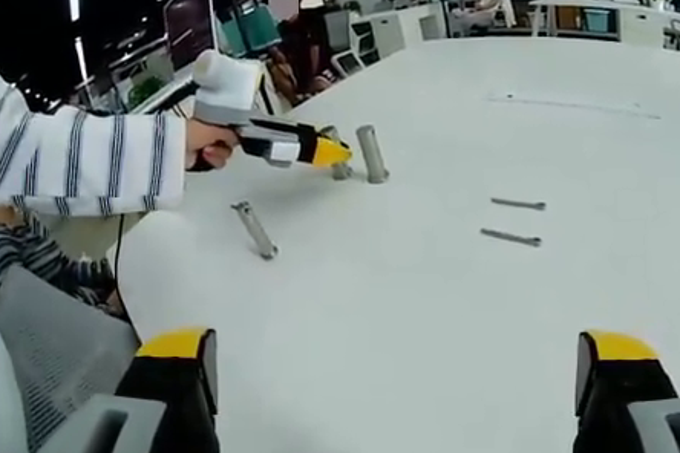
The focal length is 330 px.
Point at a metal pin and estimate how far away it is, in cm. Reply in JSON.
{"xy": [379, 173], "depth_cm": 36.6}
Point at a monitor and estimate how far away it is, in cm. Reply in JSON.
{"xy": [192, 31], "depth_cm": 64.6}
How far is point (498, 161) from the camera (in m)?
0.348
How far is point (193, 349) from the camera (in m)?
0.109
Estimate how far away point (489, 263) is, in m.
0.236
